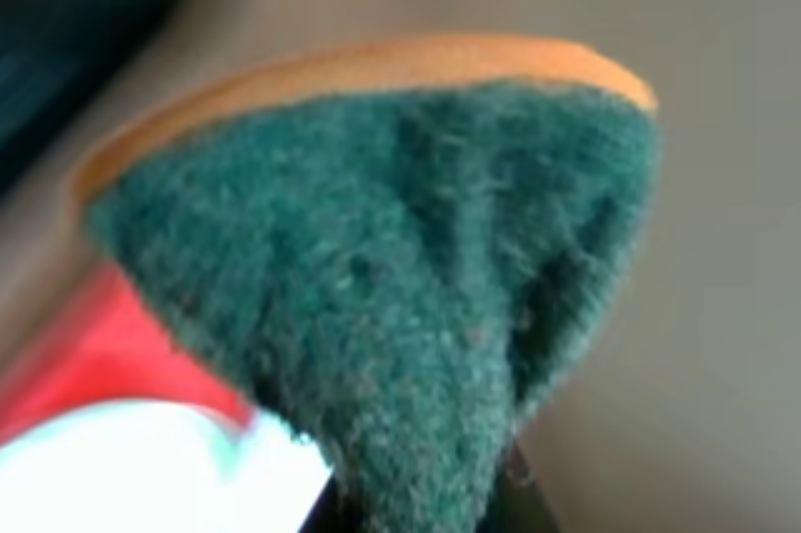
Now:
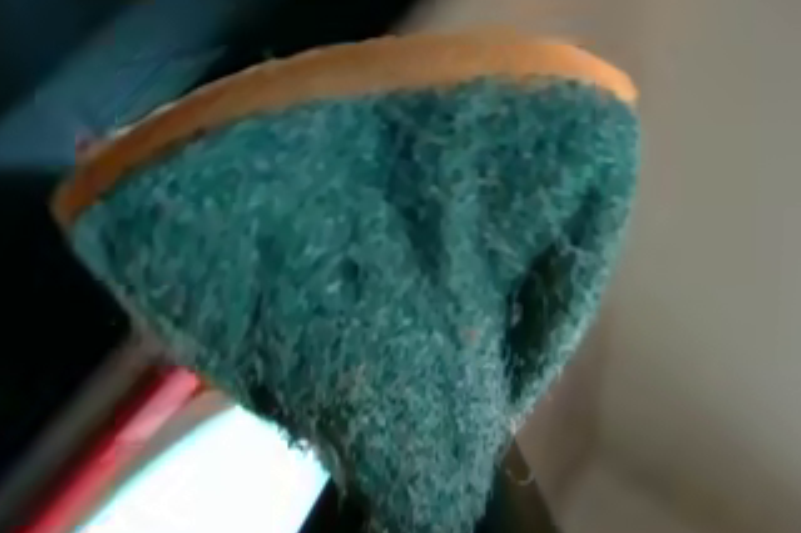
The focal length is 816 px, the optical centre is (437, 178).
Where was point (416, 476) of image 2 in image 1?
on the gripper
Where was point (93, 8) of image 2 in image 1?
out of view
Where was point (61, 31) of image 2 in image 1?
out of view
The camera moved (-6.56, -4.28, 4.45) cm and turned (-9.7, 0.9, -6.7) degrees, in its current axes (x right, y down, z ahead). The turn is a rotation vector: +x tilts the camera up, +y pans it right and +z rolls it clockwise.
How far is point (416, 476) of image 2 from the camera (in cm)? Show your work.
In image 1: it moves with the camera, so can't triangulate
Depth: about 6.6 cm
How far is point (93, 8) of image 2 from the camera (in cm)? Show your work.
In image 1: out of view, so can't triangulate
Depth: about 17.3 cm
